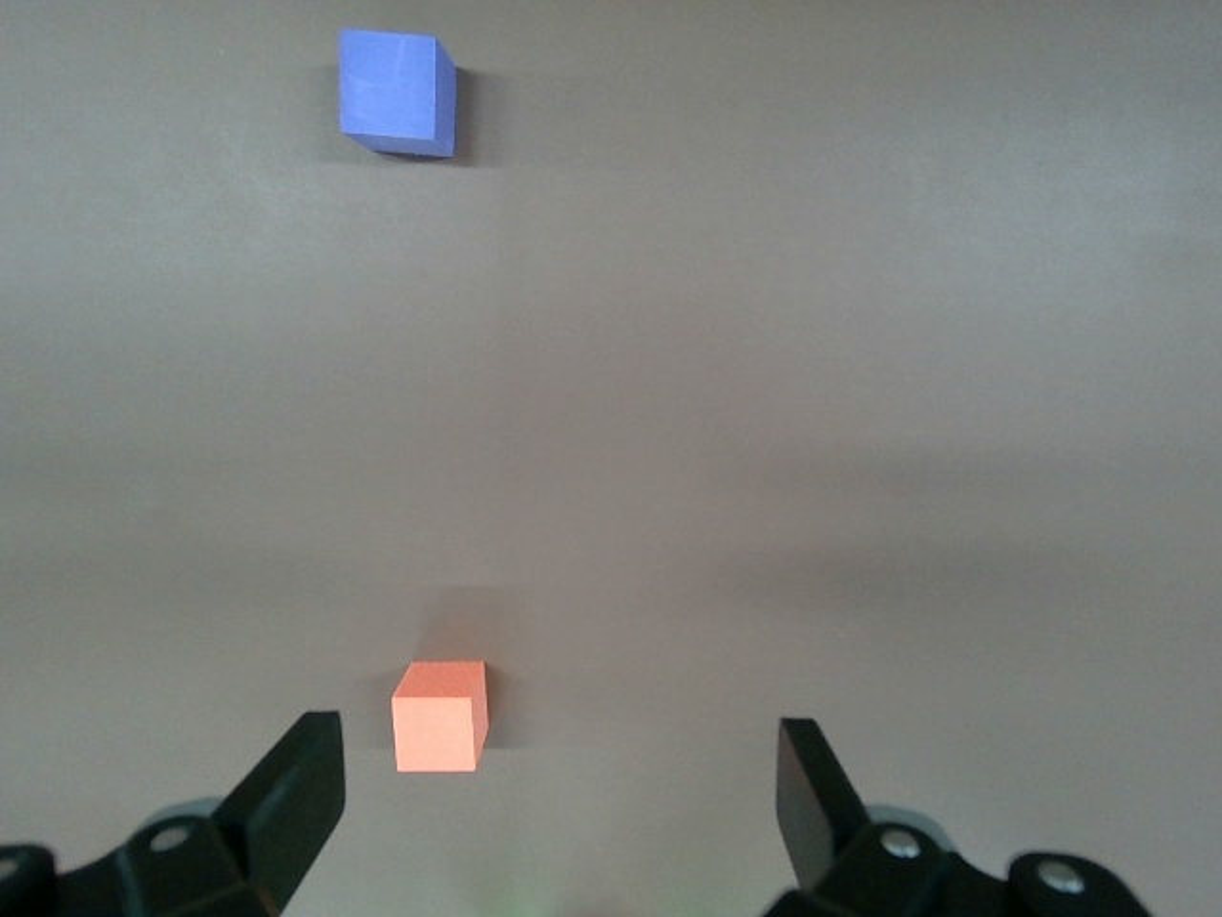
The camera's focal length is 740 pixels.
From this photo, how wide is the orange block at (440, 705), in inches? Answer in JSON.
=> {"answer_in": 2.9}
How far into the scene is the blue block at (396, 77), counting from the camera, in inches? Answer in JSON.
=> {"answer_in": 18.0}
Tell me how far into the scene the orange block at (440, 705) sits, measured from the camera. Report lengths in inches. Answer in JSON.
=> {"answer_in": 21.8}
